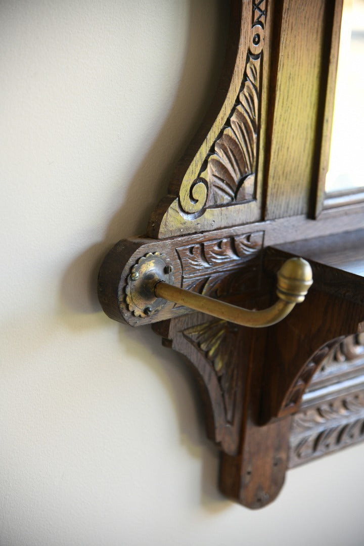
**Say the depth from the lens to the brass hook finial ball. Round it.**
61 centimeters.

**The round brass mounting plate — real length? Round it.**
5 centimeters.

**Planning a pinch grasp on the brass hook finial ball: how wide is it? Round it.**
2 centimeters.

